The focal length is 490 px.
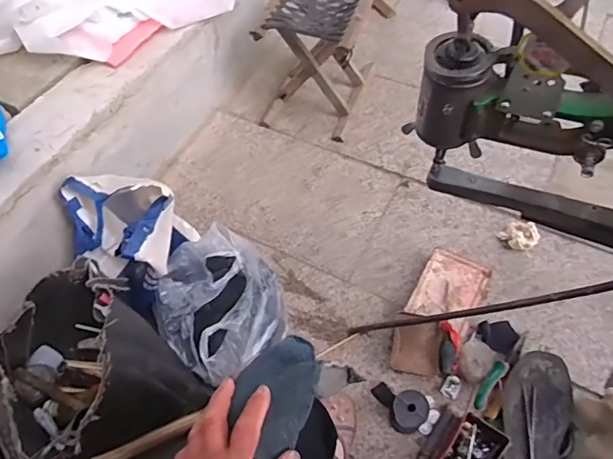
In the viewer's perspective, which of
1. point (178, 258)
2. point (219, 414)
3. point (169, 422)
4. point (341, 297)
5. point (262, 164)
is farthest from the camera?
point (262, 164)

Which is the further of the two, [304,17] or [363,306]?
[304,17]

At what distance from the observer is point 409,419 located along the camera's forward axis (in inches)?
31.91

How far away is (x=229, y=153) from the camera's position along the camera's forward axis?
123.2 centimetres

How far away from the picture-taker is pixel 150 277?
0.887 meters

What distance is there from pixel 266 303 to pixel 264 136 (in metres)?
0.487

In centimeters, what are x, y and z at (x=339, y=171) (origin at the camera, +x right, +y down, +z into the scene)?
(7.9, -13.9, 117.1)

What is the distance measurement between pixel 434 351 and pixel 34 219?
0.795m

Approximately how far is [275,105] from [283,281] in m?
0.501

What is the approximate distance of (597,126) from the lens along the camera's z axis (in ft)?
1.357

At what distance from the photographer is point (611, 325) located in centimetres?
91.5

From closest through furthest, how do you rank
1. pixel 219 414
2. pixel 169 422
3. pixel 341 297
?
pixel 219 414
pixel 169 422
pixel 341 297

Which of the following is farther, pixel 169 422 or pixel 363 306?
pixel 363 306

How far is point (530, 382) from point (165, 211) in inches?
27.89

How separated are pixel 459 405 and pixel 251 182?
0.665 m

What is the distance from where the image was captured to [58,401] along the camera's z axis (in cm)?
84.9

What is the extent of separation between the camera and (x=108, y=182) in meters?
0.943

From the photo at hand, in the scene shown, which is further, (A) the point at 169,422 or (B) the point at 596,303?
(B) the point at 596,303

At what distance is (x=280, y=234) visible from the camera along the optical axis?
110.8cm

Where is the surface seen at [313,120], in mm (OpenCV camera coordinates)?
(18, -283, 1264)

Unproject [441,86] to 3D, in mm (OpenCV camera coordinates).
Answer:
(122, -130, 443)

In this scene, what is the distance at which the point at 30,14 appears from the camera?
3.164 feet

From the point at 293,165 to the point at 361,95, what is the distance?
0.275 m
